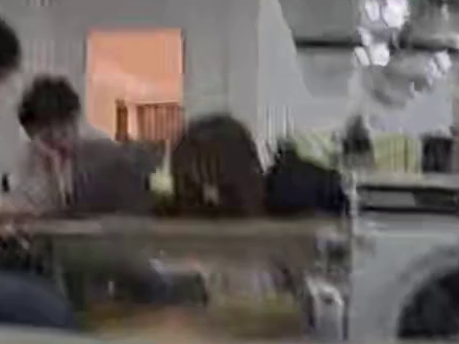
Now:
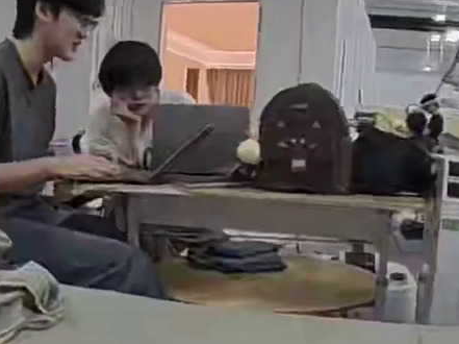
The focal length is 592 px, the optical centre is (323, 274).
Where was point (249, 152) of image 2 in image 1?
[162, 186]
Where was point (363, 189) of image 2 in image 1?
[279, 215]
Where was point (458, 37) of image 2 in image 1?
[384, 54]
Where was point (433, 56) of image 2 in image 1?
[360, 75]
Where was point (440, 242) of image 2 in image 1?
[354, 261]
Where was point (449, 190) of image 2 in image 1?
[360, 211]
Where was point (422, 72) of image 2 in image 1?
[349, 92]
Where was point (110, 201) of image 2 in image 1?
[34, 239]
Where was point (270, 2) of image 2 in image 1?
[193, 31]
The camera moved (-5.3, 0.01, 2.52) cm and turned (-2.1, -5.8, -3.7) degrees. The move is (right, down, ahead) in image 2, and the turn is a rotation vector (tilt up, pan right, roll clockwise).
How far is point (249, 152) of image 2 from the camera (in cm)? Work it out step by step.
In image 1: (162, 186)
Lens distortion: too large to triangulate
Depth ≈ 140.9 cm
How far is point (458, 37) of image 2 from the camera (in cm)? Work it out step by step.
In image 1: (384, 54)
Lens distortion: too large to triangulate
Depth ≈ 741.7 cm
